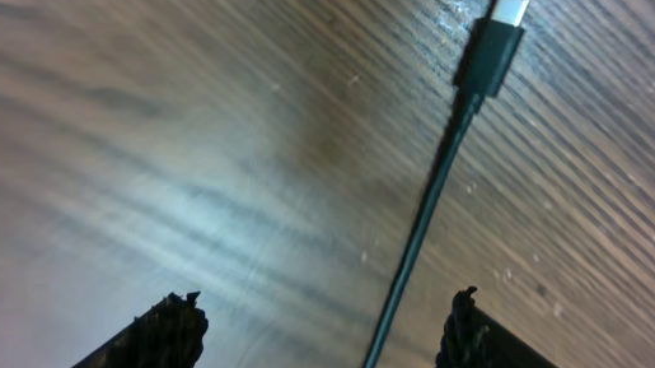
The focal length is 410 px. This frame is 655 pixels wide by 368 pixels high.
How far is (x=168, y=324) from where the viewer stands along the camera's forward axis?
77 mm

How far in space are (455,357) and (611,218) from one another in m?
0.081

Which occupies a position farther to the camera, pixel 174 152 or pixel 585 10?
pixel 174 152

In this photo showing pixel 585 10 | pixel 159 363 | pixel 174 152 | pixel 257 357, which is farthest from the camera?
pixel 257 357

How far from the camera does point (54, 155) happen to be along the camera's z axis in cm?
14.2

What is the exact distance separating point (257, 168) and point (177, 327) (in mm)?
65

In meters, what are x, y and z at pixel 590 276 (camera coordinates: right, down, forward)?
(0.089, 0.031, 0.139)

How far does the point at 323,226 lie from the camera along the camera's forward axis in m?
0.142

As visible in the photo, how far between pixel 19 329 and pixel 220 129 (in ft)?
0.404

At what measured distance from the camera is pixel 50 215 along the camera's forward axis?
0.491ft

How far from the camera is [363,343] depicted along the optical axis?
0.509ft

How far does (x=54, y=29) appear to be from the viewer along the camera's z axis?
0.421 feet

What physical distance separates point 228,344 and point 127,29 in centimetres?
11.8

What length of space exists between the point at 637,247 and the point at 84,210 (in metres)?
0.190

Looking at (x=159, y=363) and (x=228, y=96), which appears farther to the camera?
(x=228, y=96)

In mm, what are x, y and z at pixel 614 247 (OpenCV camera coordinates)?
(94, 21, 135)

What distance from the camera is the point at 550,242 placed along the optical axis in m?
0.136

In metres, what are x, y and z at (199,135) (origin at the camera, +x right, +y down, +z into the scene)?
(-0.042, -0.016, 0.135)

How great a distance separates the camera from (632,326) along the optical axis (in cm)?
14.4

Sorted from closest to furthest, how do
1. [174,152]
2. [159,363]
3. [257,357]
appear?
[159,363] < [174,152] < [257,357]

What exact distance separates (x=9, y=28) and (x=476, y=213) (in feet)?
0.534

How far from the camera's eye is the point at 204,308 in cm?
15.6

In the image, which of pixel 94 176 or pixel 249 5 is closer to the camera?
pixel 249 5
